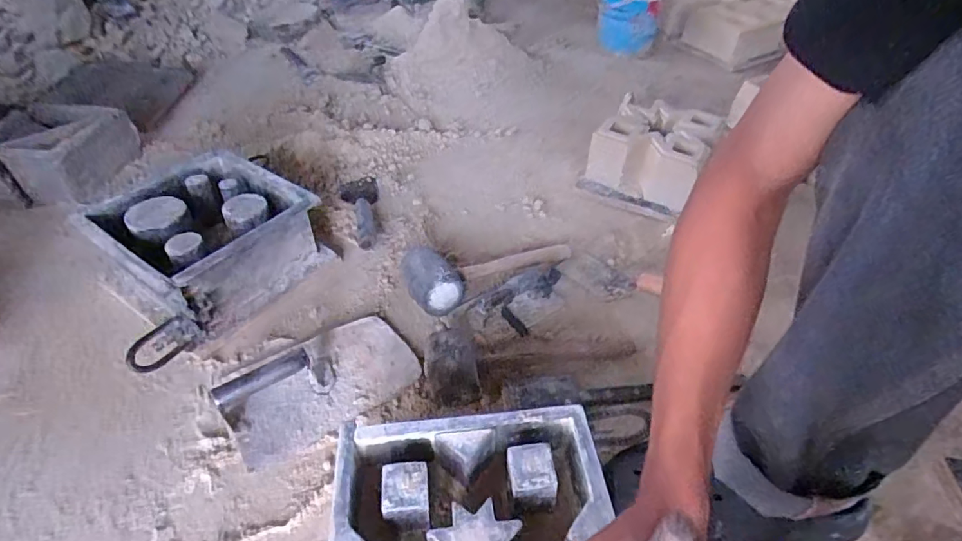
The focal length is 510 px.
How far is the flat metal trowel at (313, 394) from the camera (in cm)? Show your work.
Edge pixels: (234, 439), (403, 339)
True size parallel to the image plane ≈ 24.1 cm
Size in pixels = √((403 - 234)² + (439 - 339)²) = 196 px
Distance = focal length × true size / size in pixels = 510 × 24.1 / 196 = 62.7 cm
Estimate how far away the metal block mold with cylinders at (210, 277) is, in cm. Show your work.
Edge pixels: (105, 284), (320, 198)
True size parallel to the image plane ≈ 32.6 cm
Size in pixels = √((320 - 105)² + (284 - 198)²) = 232 px
Distance = focal length × true size / size in pixels = 510 × 32.6 / 232 = 71.7 cm
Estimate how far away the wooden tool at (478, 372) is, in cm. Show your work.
Edge pixels: (425, 381), (652, 385)
True size parallel to the image plane ≈ 30.8 cm
Size in pixels = √((652 - 425)² + (385 - 381)²) = 227 px
Distance = focal length × true size / size in pixels = 510 × 30.8 / 227 = 69.2 cm
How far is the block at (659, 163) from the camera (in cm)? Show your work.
Edge pixels: (667, 105), (621, 206)
True size parallel to the image plane ≈ 22.1 cm
Size in pixels = √((667 - 621)² + (206 - 105)²) = 111 px
Distance = focal length × true size / size in pixels = 510 × 22.1 / 111 = 101.5 cm
